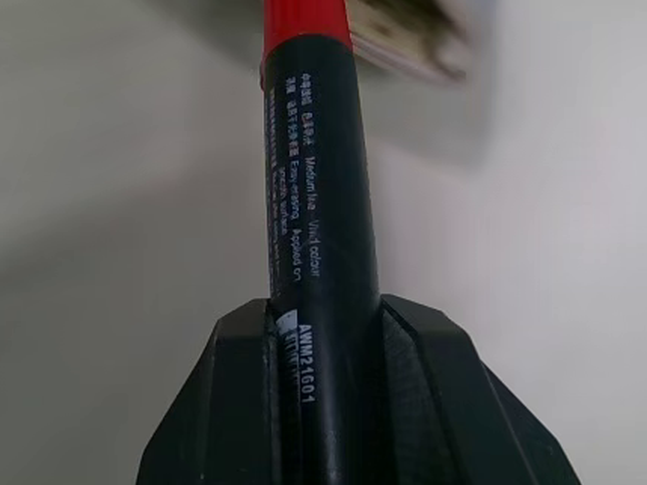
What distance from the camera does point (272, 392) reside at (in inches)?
2.80

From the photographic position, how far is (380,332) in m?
0.087

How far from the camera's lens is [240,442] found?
0.061 metres

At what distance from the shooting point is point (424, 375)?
70 mm

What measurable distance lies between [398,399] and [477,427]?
0.015m

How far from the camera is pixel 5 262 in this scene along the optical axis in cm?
13.6

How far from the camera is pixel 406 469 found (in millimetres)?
72

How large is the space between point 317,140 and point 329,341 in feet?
0.112

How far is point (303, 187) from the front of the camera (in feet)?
0.311

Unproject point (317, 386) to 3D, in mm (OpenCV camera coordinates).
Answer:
(-1, 19, 79)

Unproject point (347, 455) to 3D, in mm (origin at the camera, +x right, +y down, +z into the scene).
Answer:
(3, 27, 74)

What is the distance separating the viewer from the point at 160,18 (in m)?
0.184

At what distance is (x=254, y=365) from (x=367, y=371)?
1.8 centimetres

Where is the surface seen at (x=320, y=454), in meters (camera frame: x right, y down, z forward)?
(0.000, 0.027, 0.075)

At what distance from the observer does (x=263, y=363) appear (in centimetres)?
7.1

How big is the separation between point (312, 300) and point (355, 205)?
0.018 m
